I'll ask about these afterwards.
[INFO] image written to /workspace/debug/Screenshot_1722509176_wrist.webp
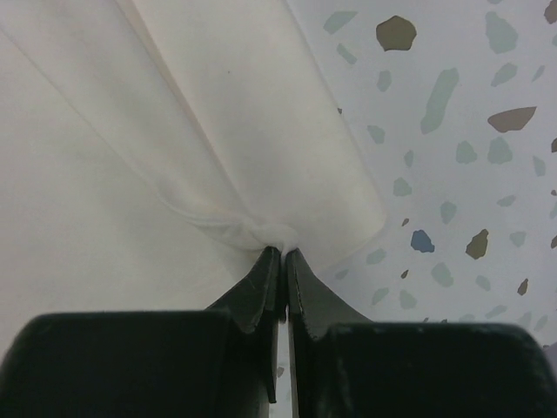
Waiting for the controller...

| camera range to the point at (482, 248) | 20.7 cm. |
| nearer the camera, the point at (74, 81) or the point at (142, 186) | The point at (74, 81). |
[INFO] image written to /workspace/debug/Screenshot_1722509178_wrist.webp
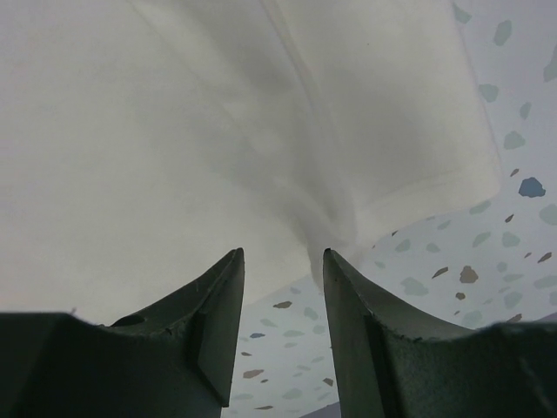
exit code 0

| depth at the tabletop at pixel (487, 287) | 24.3 cm. |
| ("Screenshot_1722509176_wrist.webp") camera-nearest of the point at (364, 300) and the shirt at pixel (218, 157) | The shirt at pixel (218, 157). |
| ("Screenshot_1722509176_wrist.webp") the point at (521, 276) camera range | 22.2 cm. |
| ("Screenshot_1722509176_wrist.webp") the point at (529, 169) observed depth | 19.1 cm. |
